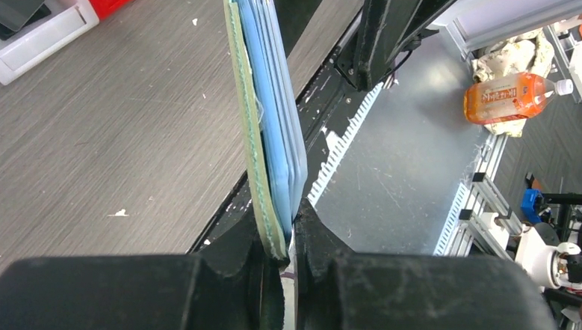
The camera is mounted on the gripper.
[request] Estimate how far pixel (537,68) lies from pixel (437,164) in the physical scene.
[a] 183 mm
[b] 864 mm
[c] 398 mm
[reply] [c] 398 mm
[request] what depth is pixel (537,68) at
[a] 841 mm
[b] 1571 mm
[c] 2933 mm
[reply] [a] 841 mm
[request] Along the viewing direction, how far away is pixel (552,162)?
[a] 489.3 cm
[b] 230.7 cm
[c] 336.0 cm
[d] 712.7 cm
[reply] [c] 336.0 cm
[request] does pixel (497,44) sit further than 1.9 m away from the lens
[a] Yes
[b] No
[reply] [b] No
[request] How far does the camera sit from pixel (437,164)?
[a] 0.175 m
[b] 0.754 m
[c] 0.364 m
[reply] [b] 0.754 m
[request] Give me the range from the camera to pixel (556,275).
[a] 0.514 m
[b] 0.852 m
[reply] [b] 0.852 m
